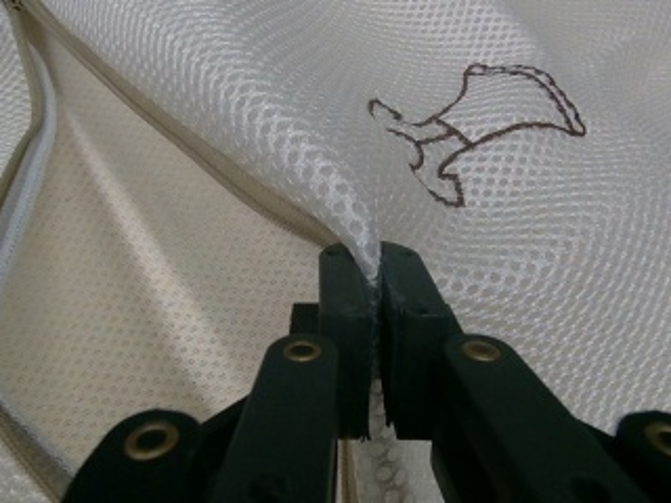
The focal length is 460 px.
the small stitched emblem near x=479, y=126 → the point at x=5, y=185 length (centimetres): 19.4
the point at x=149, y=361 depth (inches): 5.8
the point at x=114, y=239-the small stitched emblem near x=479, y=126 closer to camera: point at x=114, y=239
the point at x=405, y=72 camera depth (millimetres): 210
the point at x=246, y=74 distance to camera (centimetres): 14.0
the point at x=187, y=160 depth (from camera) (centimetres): 17.8
